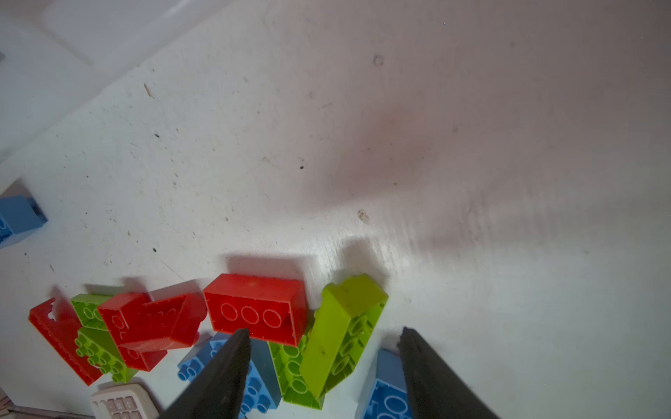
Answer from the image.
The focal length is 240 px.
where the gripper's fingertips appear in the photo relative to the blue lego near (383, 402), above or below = above
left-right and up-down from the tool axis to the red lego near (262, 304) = 3.6 cm to the left, 2.8 cm down
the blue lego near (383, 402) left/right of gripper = right
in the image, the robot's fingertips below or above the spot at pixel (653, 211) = below
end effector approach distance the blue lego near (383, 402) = 1.4 cm
